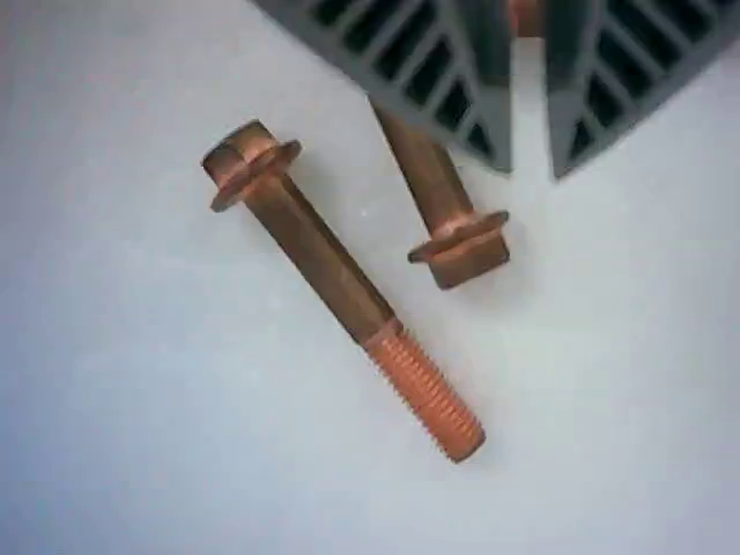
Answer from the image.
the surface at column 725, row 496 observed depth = 9.1 in
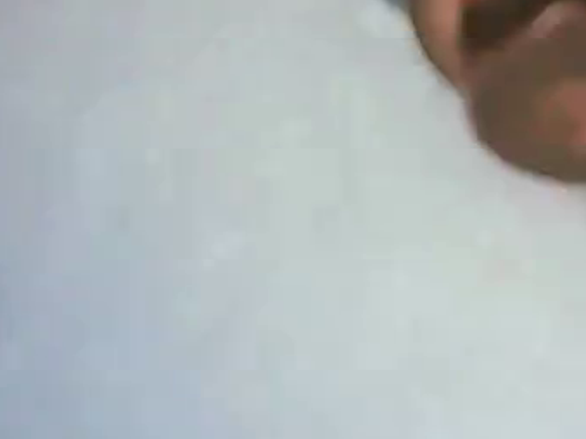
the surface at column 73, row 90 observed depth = 5.6 in
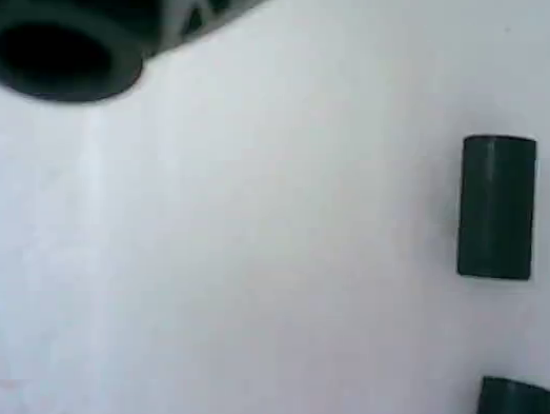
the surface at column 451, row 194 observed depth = 9.5 in
